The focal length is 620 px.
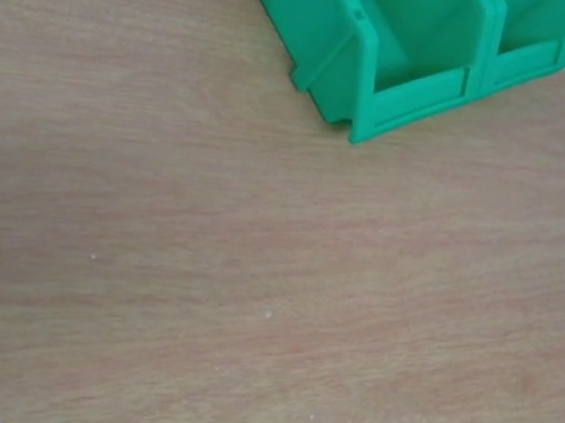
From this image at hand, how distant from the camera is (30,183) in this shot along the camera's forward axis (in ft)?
1.022

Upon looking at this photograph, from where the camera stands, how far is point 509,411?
391 mm

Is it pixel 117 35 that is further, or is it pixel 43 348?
pixel 117 35

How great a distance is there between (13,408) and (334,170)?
0.754ft

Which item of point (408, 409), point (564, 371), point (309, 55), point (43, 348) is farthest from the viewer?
point (564, 371)

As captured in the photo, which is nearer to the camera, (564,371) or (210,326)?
(210,326)

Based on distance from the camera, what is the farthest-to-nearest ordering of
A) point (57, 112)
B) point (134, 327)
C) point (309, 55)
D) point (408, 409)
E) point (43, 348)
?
point (309, 55), point (408, 409), point (57, 112), point (134, 327), point (43, 348)

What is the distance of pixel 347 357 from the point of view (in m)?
0.354

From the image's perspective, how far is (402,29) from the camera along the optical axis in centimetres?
46.0

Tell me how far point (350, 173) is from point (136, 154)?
0.457 ft

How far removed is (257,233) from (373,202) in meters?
0.090

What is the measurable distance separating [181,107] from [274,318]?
13.5cm

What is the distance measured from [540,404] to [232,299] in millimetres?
228

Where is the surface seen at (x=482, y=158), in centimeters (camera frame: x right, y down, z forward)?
(15.2, -4.0, 46.6)

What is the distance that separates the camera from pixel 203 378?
314mm

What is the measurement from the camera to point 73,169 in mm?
324

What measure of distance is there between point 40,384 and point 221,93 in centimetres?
19.7

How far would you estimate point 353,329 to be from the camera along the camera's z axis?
36.3 cm

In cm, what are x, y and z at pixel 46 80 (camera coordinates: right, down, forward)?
(-12.7, -7.0, 33.6)

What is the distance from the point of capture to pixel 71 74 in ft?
1.126

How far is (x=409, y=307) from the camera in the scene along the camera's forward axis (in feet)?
1.268

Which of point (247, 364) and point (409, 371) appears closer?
point (247, 364)

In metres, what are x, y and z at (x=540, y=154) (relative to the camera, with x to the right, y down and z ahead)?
(0.210, -0.046, 0.499)
